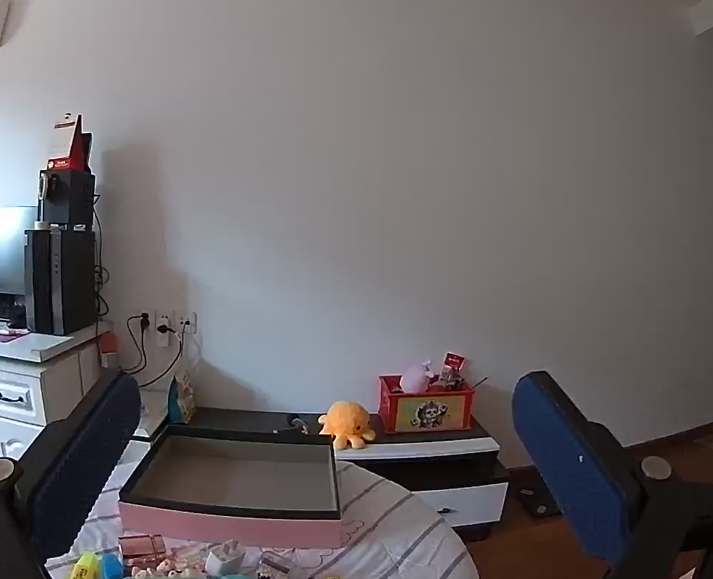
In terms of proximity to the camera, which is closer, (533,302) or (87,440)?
(87,440)

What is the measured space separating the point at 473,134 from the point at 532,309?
2.551ft

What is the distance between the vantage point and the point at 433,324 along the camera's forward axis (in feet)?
5.806

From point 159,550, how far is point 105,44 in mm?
1975

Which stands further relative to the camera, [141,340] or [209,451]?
[141,340]

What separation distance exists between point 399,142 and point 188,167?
0.842m

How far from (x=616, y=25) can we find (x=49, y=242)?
278.4 cm

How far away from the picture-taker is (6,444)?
1093mm

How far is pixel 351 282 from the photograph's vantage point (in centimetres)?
171.8

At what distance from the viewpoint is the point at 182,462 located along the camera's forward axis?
26.13 inches

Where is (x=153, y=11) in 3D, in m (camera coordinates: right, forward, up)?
(-0.879, 1.534, 1.209)

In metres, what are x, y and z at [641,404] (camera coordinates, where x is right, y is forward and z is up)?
(1.499, 1.946, -0.634)

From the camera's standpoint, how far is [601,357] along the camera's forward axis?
6.183ft

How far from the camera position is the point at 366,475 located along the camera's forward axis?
0.685 metres

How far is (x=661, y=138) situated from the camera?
6.056 feet

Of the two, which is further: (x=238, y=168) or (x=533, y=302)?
(x=533, y=302)

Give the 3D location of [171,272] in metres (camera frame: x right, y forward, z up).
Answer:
(-0.718, 1.633, 0.058)

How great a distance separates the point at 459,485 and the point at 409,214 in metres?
1.031

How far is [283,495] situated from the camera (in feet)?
1.991

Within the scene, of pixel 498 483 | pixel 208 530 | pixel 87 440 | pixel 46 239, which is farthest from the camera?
pixel 498 483

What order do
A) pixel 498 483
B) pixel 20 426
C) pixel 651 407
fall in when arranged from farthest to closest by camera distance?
pixel 651 407 → pixel 498 483 → pixel 20 426

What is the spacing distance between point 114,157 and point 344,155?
37.44 inches

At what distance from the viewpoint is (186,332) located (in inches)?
65.22
